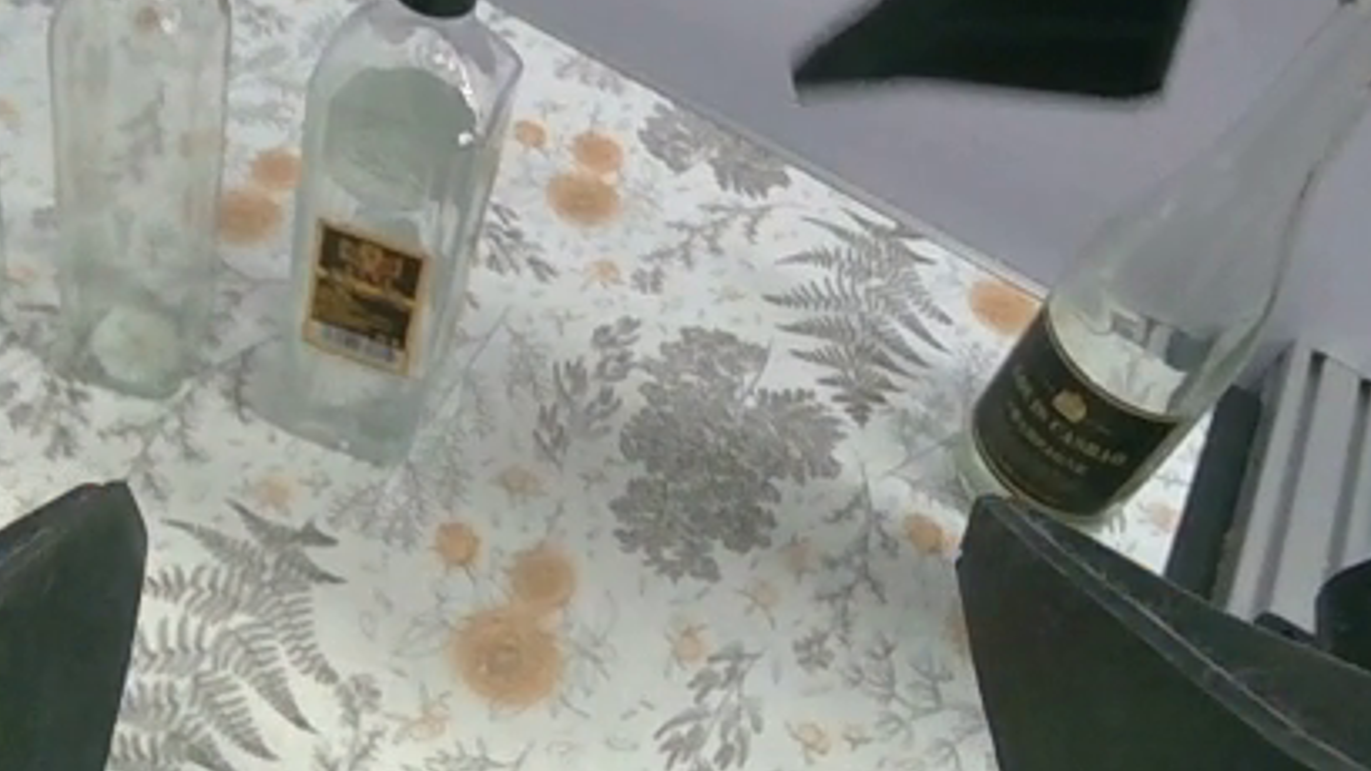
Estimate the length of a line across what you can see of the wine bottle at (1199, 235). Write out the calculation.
True size ≈ 6.5 cm
Opposite edges: (1151, 192), (1274, 301)
Apparent size = √((1274 − 1151)² + (301 − 192)²) = 164 px
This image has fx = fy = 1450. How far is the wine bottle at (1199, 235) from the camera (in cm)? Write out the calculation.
Depth = focal length × true size ÷ apparent size = 1450 × 6.5 ÷ 164 = 57.5 cm
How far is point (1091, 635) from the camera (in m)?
0.11
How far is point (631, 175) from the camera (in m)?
0.80
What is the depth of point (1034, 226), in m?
0.85
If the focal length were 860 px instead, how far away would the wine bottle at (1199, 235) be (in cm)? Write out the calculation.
Depth = focal length × true size ÷ apparent size = 860 × 6.5 ÷ 164 = 34.1 cm
